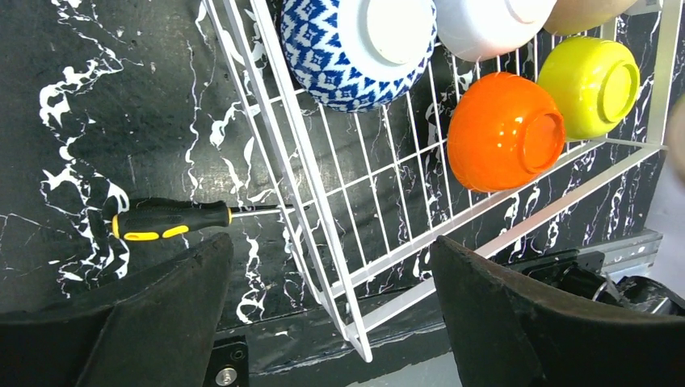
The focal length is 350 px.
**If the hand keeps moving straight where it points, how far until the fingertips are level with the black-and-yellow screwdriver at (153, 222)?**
6.7 centimeters

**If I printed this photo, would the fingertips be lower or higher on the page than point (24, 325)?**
higher

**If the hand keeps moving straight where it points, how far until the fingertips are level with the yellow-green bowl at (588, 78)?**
21.1 centimeters

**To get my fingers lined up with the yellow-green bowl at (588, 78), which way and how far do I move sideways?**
23.9 centimeters right

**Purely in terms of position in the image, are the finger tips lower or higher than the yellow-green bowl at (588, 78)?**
lower

